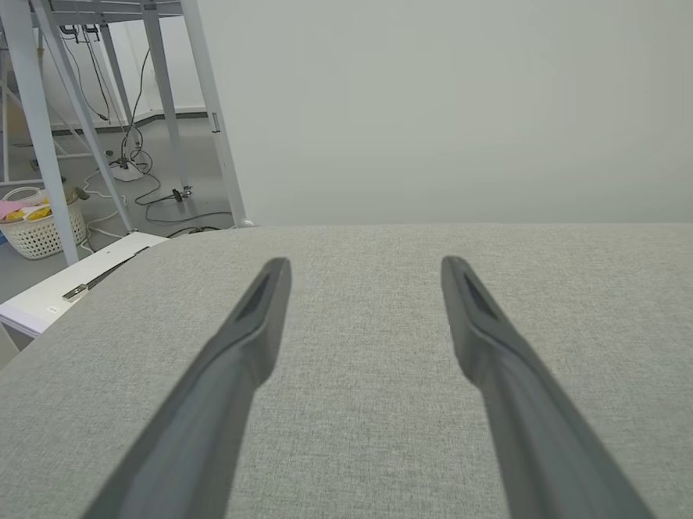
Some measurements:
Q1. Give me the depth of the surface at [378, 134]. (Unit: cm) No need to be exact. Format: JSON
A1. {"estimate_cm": 64}

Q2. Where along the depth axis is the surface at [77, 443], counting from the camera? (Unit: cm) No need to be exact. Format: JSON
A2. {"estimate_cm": 25}

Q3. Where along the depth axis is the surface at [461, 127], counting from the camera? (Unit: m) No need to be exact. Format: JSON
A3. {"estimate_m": 0.61}

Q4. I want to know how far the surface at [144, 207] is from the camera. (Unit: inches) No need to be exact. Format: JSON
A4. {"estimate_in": 63}

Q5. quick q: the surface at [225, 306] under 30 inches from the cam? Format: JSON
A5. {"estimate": true}

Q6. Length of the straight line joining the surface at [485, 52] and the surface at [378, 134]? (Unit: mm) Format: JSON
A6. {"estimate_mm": 199}

